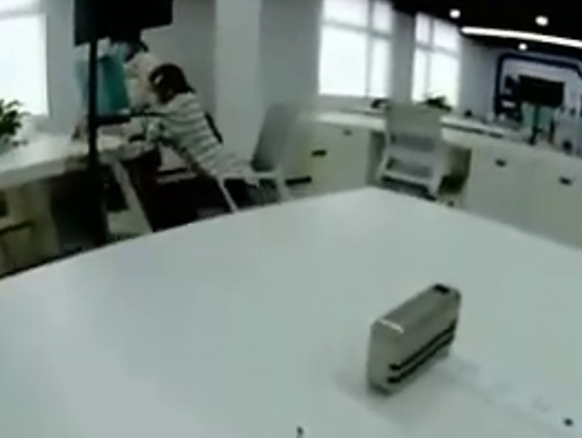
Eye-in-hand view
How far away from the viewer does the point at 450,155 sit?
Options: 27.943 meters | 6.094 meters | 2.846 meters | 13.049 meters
2.846 meters
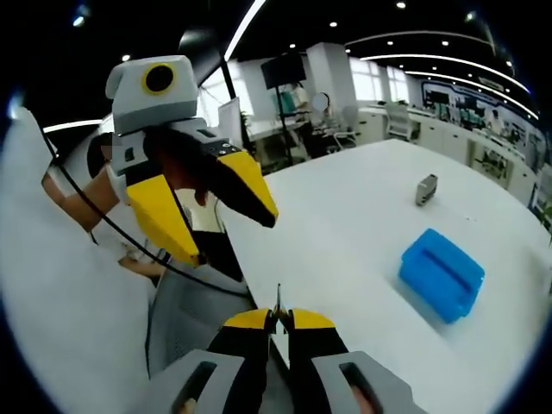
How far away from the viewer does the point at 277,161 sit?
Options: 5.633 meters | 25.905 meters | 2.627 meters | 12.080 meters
2.627 meters
